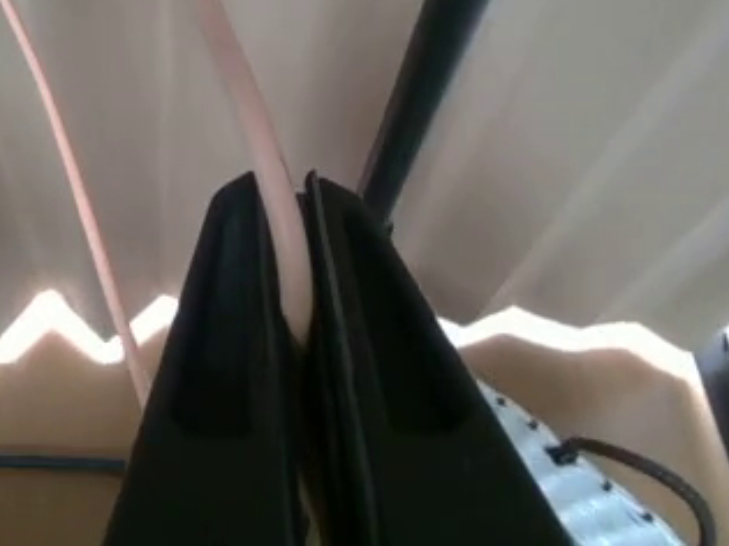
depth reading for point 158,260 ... 99.2 centimetres
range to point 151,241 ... 94.1 centimetres
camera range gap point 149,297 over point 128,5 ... 50.2 centimetres
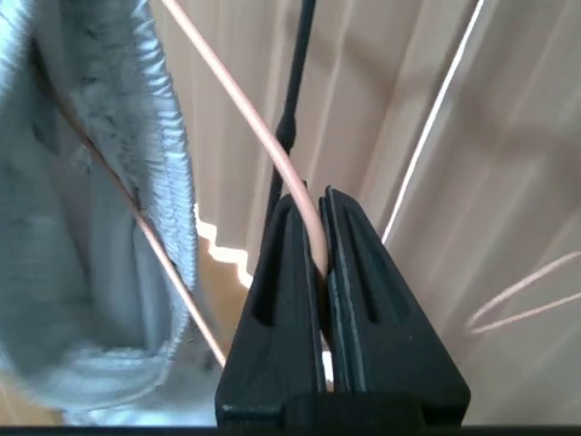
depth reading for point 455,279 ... 81.7 centimetres
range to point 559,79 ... 56.2 centimetres
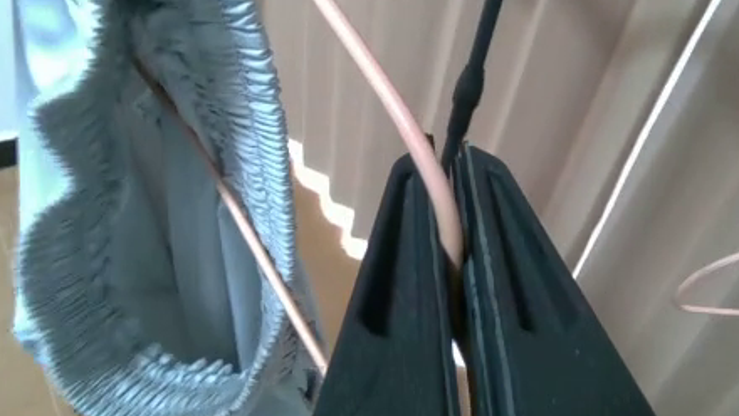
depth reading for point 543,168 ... 86.1 centimetres
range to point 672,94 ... 67.3 centimetres
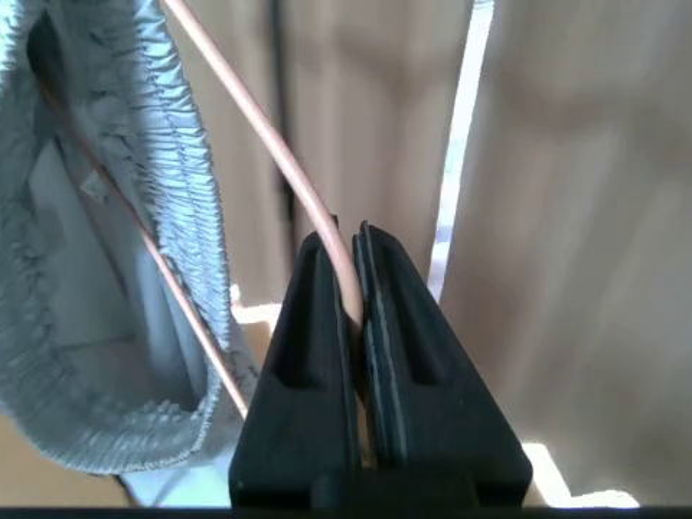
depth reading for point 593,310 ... 77.3 centimetres
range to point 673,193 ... 61.3 centimetres
